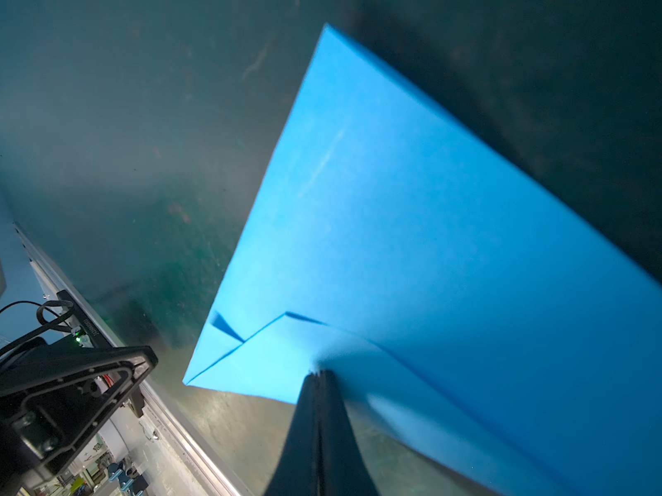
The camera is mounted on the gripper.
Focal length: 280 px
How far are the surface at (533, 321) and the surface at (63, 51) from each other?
It comes to 0.191 m.
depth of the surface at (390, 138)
I'd say 0.051 m.
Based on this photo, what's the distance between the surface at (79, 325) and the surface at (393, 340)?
It's about 0.407 m.
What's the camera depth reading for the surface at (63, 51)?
Looks like 0.111 m.
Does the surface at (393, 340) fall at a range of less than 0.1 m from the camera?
Yes.
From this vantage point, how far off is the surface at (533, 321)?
The camera is 0.054 m from the surface at (533, 321).
